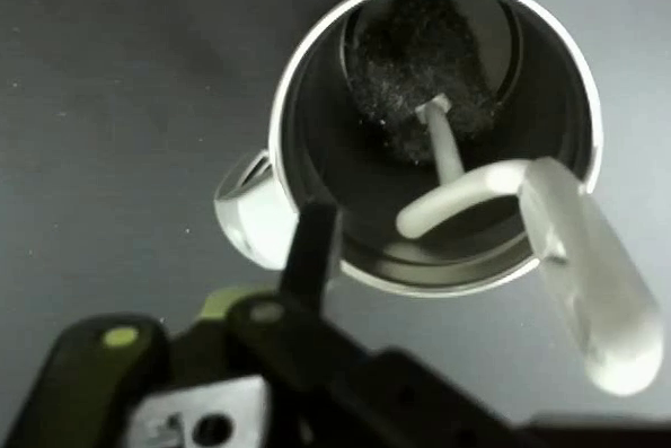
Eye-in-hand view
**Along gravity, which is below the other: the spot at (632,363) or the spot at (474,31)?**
spot at (474,31)

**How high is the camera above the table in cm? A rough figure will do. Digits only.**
43

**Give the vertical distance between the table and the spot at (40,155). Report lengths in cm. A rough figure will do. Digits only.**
0

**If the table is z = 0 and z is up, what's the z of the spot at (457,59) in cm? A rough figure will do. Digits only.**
5

